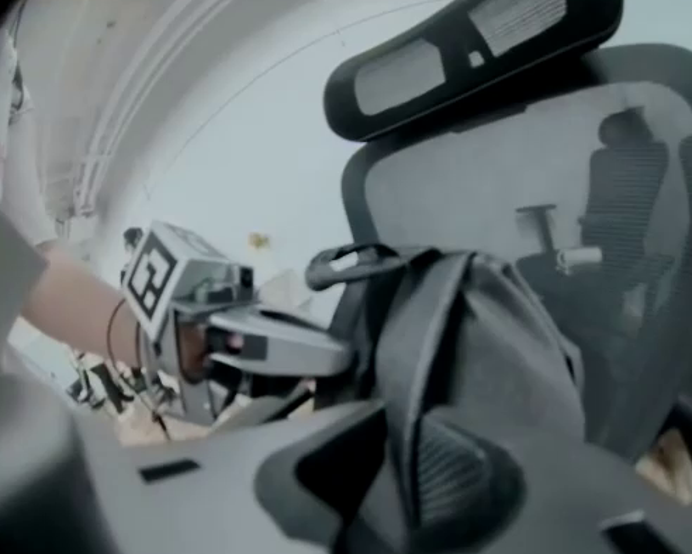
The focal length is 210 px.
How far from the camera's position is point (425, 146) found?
0.881ft

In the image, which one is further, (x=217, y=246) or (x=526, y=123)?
(x=217, y=246)

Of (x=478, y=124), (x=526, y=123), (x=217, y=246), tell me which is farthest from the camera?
(x=217, y=246)

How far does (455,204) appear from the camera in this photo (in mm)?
247

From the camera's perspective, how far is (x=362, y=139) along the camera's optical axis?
0.29m

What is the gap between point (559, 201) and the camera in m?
0.14

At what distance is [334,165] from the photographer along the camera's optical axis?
125.4 centimetres

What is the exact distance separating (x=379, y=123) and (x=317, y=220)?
117.9 cm

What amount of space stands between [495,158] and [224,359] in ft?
1.04

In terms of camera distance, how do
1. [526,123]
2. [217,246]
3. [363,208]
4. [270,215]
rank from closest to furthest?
[526,123]
[363,208]
[270,215]
[217,246]

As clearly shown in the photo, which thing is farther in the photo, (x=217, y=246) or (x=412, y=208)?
(x=217, y=246)

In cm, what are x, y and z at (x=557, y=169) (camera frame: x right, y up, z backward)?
(20.4, 11.9, -13.8)

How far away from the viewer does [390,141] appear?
12.23 inches

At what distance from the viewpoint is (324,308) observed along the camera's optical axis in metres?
1.64

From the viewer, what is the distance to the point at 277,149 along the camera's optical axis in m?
1.33

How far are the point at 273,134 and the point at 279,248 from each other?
77.9 cm

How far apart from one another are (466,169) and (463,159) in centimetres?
1.4

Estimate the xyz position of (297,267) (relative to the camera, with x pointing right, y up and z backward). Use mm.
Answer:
(-355, 69, -1579)

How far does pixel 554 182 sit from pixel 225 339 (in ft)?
1.06

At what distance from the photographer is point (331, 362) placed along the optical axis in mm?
137

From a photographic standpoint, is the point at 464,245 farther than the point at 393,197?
No

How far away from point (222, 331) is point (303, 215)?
1.38 meters

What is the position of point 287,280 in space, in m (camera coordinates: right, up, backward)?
(-0.419, -0.022, -1.541)
